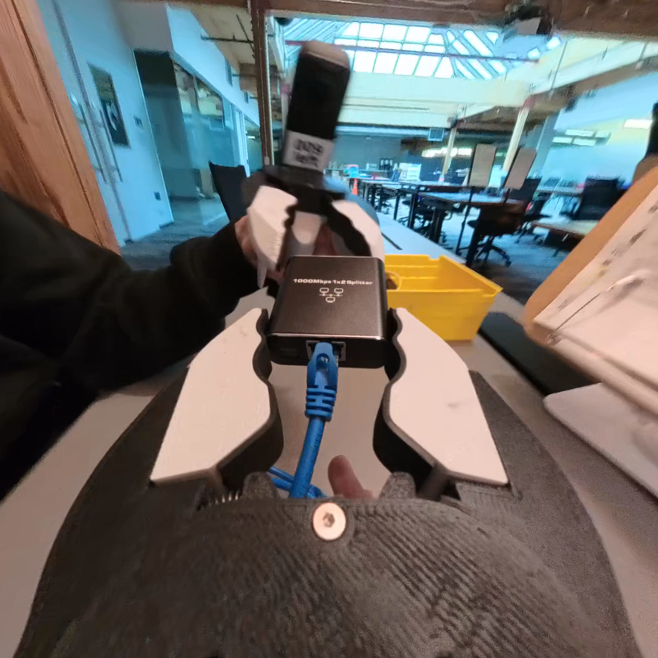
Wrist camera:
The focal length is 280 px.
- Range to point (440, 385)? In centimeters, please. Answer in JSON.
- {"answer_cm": 8.4}
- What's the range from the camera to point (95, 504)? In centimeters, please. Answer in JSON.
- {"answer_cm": 5.6}
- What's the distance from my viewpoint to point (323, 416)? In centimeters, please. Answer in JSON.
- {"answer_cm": 9.9}
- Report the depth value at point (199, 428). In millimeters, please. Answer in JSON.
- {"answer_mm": 71}
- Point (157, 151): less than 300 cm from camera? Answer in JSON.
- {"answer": false}
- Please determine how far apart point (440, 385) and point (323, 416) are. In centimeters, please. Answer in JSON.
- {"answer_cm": 4.2}
